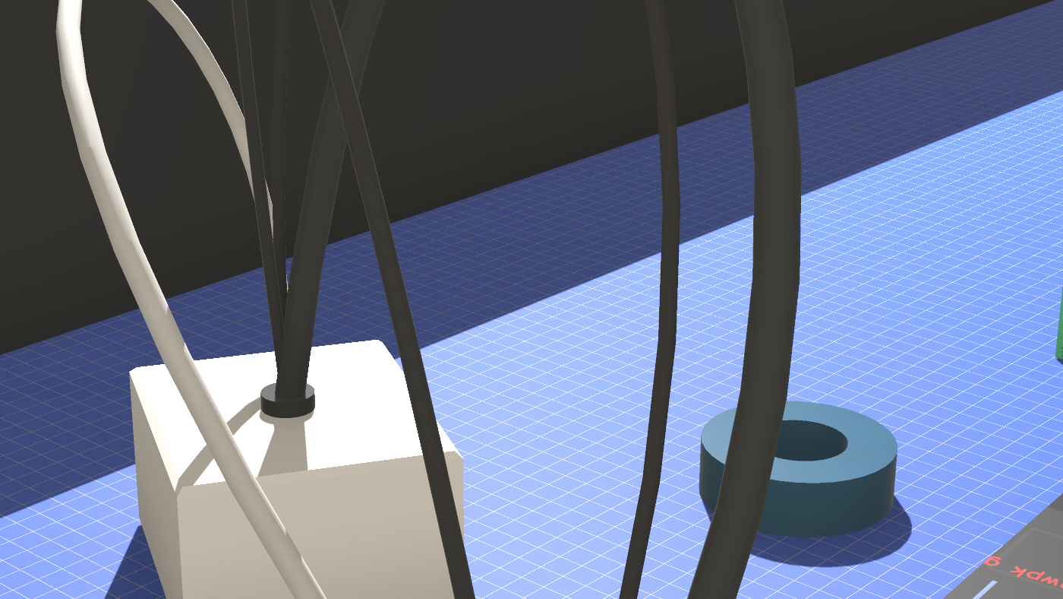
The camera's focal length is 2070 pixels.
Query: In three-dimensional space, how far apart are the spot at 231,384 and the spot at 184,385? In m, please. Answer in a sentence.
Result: Between the spot at 231,384 and the spot at 184,385, the distance is 0.241 m.
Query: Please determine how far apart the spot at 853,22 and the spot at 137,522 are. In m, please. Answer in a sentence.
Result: The direct distance between the spot at 853,22 and the spot at 137,522 works out to 0.702 m.
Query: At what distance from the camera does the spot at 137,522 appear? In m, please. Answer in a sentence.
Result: The spot at 137,522 appears at a camera distance of 0.659 m.
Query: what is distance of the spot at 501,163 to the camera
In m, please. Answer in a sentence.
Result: From where the picture was taken, the spot at 501,163 is about 1.023 m away.
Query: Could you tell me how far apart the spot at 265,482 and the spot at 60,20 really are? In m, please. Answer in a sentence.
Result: Going straight from the spot at 265,482 to the spot at 60,20 covers 0.170 m.
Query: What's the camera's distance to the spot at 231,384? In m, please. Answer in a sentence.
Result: The distance from the camera to the spot at 231,384 comes out to 0.627 m.
